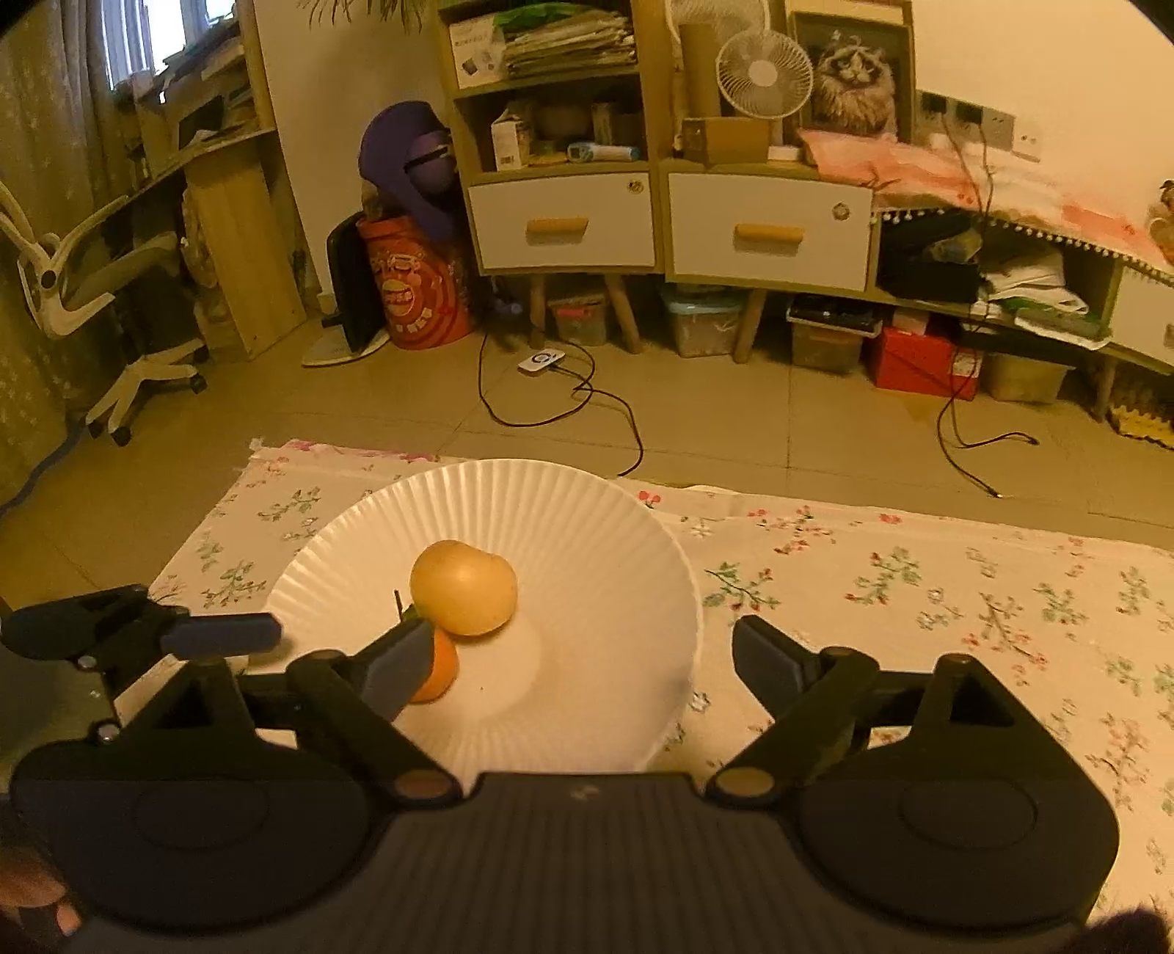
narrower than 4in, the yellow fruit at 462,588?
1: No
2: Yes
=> 2
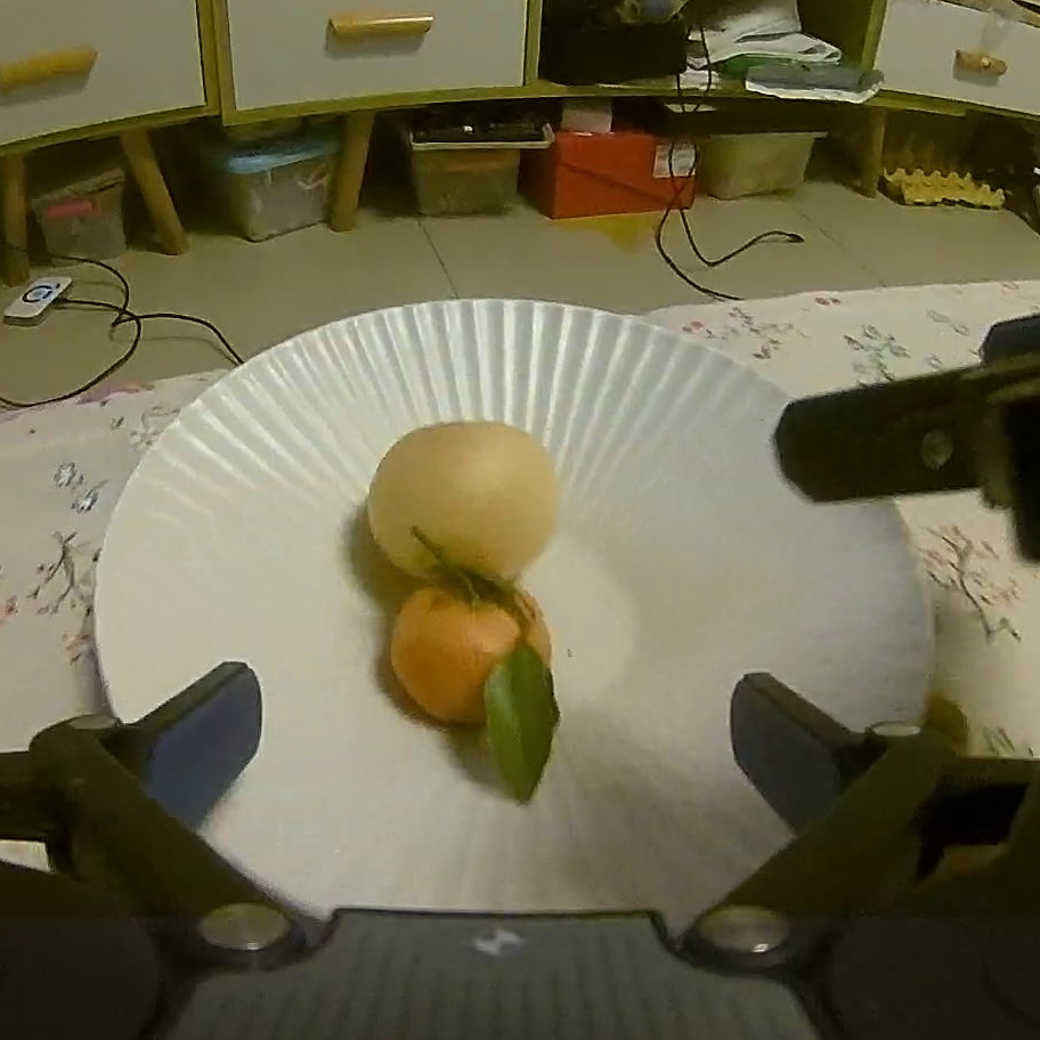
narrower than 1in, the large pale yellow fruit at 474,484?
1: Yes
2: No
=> 2
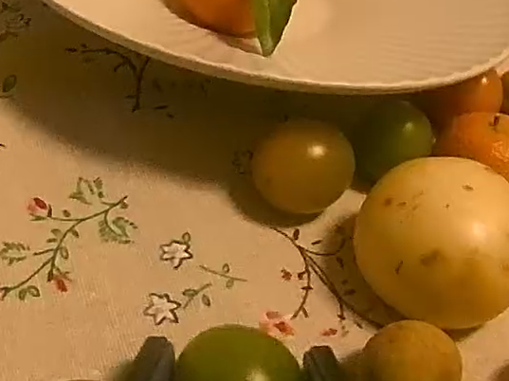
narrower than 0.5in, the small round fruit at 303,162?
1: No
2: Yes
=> 1
